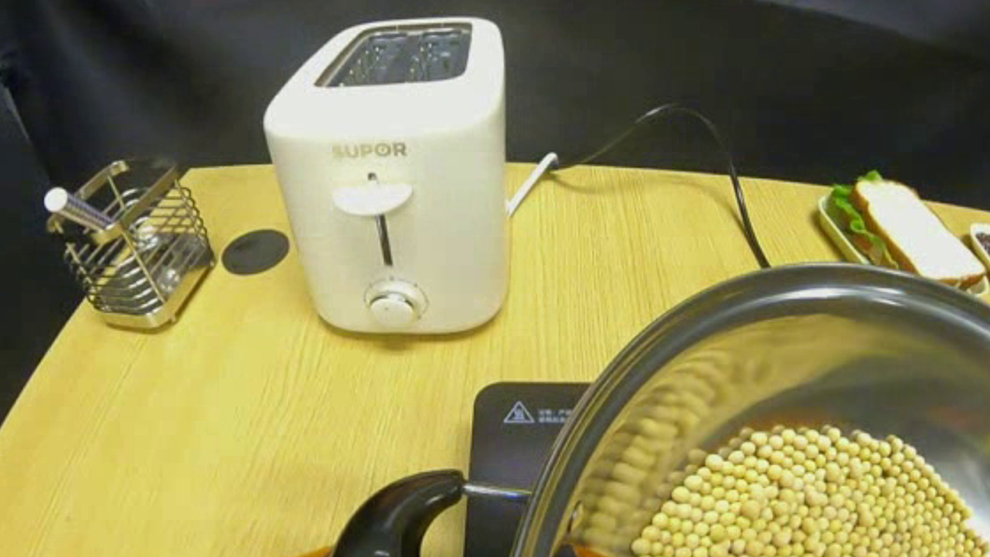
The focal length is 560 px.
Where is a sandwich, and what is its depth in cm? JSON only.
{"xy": [902, 239], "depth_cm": 36.6}
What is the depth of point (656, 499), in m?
0.190
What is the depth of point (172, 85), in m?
0.503
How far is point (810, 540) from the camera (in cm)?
17.3
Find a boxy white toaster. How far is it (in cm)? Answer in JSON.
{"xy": [382, 124], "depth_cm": 24.2}
